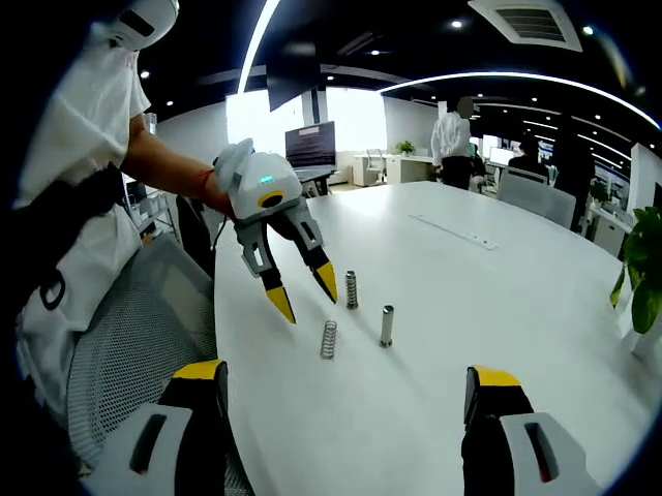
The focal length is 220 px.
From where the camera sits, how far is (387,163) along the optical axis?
12.790 feet

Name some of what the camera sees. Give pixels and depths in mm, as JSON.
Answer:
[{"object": "bare pin", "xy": [386, 324], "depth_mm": 231}]

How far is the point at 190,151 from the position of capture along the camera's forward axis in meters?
2.966

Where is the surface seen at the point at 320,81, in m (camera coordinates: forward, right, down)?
(0.654, -0.083, -0.735)

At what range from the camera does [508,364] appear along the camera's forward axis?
189 millimetres

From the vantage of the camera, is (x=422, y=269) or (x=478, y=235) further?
(x=478, y=235)

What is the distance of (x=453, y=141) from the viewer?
155.6 cm

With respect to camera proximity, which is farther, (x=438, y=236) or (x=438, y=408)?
(x=438, y=236)

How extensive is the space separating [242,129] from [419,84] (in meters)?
4.069

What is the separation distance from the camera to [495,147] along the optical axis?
2032 mm

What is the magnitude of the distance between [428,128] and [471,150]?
4365mm

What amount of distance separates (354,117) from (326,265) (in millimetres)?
5065

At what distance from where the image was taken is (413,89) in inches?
160.63

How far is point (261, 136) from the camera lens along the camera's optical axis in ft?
11.443

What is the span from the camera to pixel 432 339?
0.815ft

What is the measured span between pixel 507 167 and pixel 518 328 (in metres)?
2.003

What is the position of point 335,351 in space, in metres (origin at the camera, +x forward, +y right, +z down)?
(0.249, -0.006, 0.106)

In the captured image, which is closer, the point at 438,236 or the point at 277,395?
the point at 277,395
